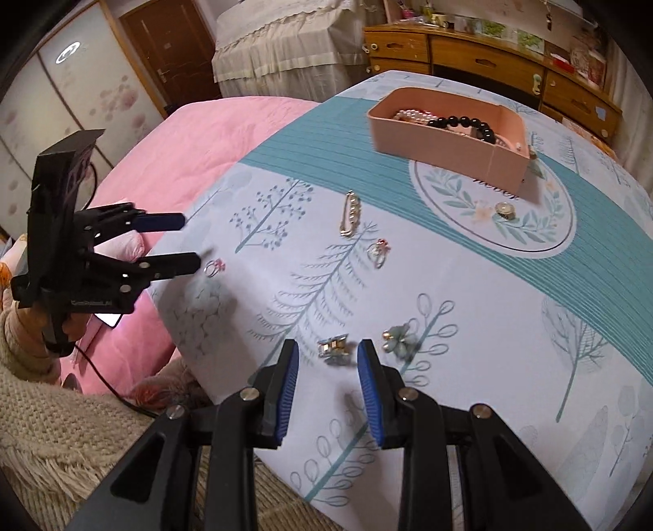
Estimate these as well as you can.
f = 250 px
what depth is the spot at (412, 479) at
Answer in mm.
44 mm.
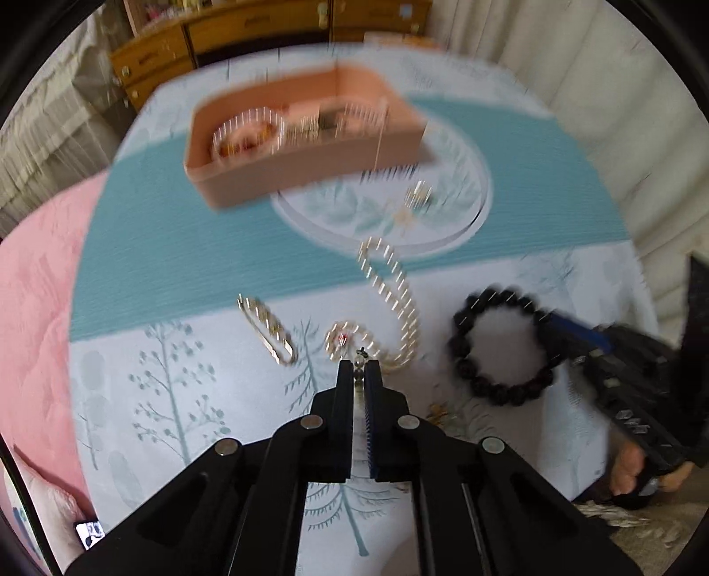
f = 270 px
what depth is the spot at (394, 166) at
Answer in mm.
207 mm.
